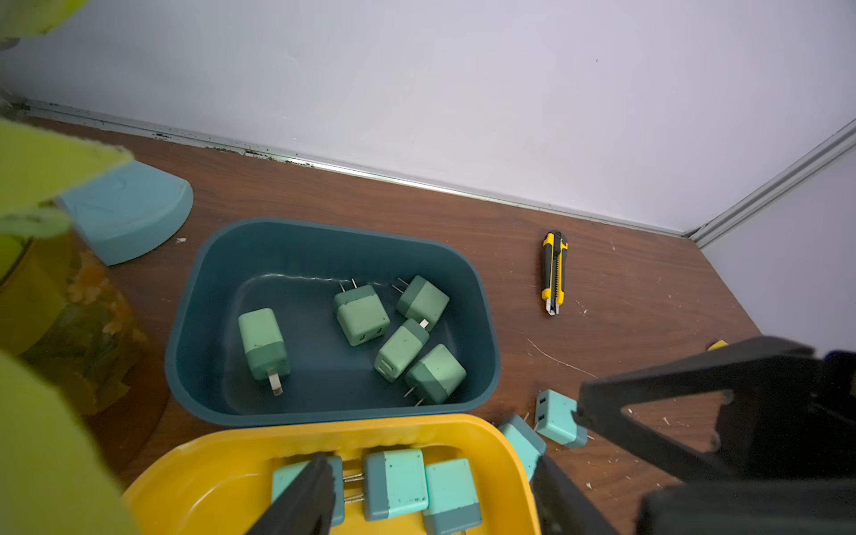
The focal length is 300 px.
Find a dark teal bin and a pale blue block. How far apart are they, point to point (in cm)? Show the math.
Dark teal bin: at (281, 264), depth ≈ 30.0 cm
Pale blue block: at (557, 426), depth ≈ 29.8 cm
Difference in the image plane ≈ 31.4 cm
Depth difference = 30.0 - 29.8 = 0.2 cm
Total distance = √(difference in the image plane² + depth difference²) = √(31.4² + 0.2²) = 31.4 cm
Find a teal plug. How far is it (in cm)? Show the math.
Pixel: (361, 314)
Edges: (349, 290), (372, 339)
Apparent size = √((372 - 349)² + (339 - 290)²) = 54 px
Real size ≈ 5.0 cm
Distance from the camera = focal length × real size / apparent size = 300 × 5.0 / 54 = 27.8 cm
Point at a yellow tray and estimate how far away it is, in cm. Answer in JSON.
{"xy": [203, 491], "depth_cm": 20.2}
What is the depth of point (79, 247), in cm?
14.6
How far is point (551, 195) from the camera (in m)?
0.568
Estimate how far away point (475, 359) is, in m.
0.292
